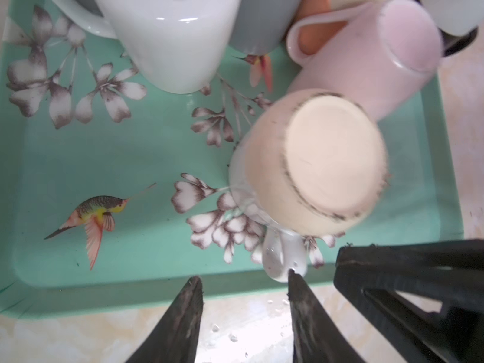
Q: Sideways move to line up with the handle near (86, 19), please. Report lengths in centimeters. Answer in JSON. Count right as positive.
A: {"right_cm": -13.4}
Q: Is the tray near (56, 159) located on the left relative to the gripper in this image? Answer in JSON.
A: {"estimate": true}
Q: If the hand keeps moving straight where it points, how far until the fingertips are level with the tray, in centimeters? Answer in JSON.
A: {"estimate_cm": 8.5}
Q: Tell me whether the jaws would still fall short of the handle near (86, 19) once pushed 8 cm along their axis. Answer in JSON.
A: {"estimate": true}
